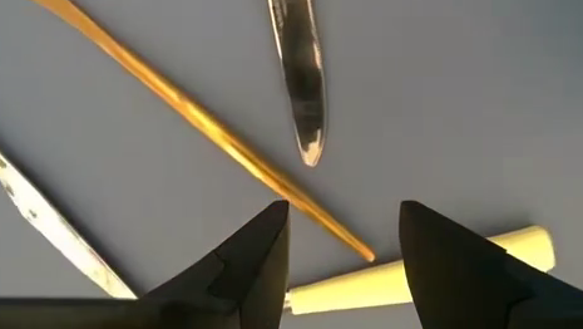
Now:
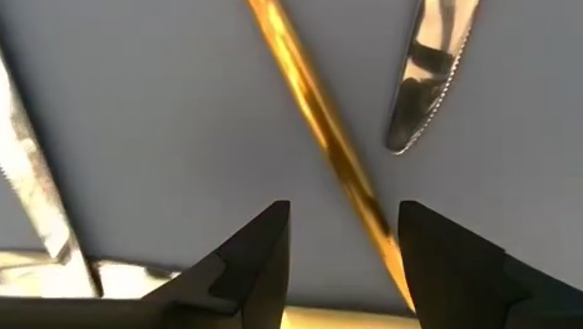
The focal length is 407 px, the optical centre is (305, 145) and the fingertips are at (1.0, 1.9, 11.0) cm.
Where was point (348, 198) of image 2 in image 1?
[298, 206]
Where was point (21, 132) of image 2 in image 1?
[75, 236]
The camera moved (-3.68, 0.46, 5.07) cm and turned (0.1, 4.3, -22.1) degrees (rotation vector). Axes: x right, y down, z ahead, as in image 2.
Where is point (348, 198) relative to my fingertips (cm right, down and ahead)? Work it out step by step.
In image 1: (298, 206)
Lens distortion: small
Without the rotation = (298, 206) rotated by (-0.1, -4.3, 22.1) degrees = (245, 194)
Shift in x = 245 − 348 = -103 px
Pixels from centre = 245 − 305 = -60 px
Depth = (focal length × move right − pixels from centre × move ahead) ÷ shift = (407 × (-3.68) − (-60) × 5.07) ÷ (-103) = (-1497.76 − (-304.2)) ÷ (-103) = -1193.56 ÷ (-103) = 11.6 cm
Right of the camera = (x − centre x) × depth ÷ focal length = (348 − 305) × 11.6 ÷ 407 = 1.2 cm
Down from the camera = (y − centre y) × depth ÷ focal length = (198 − 145) × 11.6 ÷ 407 = 1.5 cm
Offset = (right, down, depth) − fingertips = (1.2, 1.5, 11.6) − (1.0, 1.9, 11.0) = (0.2, -0.4, 0.6) cm
Would the fingertips close on that exact spot? maybe
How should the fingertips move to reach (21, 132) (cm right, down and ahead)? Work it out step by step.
In image 1: (75, 236)
Lens distortion: small
Without the rotation = (75, 236) rotated by (-0.1, -4.3, 22.1) degrees = (15, 137)
Shift in x = 15 − 21 = -6 px, too small to triangulate
Depth by eye ≈ 10.7 cm
Right of the camera = (x − centre x) × depth ÷ focal length = (21 − 305) × 10.7 ÷ 407 = -7.5 cm
Down from the camera = (y − centre y) × depth ÷ focal length = (132 − 145) × 10.7 ÷ 407 = -0.3 cm
Offset = (right, down, depth) − fingertips = (-7.5, -0.3, 10.7) − (1.0, 1.9, 11.0) = (-8.5, -2.2, -0.3) cm
Would the fingertips close on that exact spot? no
